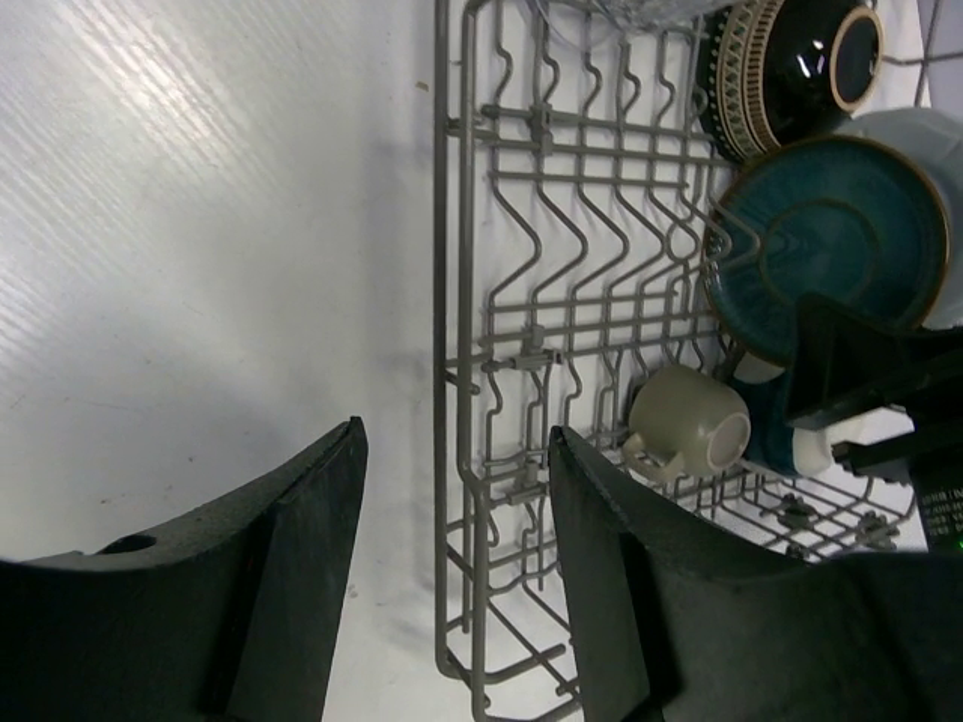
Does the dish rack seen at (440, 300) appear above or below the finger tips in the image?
In the image, the dish rack seen at (440, 300) is above the finger tips.
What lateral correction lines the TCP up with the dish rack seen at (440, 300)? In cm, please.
My estimate is 1.6 centimeters to the left.
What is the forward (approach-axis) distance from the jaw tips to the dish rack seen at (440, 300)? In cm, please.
I'd say 14.0 centimeters.
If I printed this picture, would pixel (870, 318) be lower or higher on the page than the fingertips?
In the picture, pixel (870, 318) appears higher than the fingertips.
